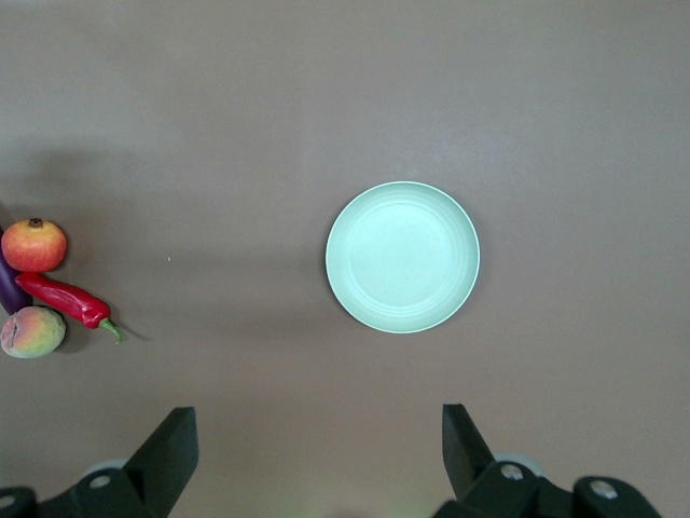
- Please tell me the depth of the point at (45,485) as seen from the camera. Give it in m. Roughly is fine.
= 0.71
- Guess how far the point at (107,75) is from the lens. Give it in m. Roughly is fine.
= 0.61
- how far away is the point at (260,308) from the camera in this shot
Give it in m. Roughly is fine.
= 0.65
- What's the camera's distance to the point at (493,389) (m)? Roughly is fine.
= 0.66
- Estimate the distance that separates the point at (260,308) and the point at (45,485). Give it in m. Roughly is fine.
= 0.50
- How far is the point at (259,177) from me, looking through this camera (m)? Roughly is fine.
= 0.62
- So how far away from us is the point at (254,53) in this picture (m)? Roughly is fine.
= 0.60
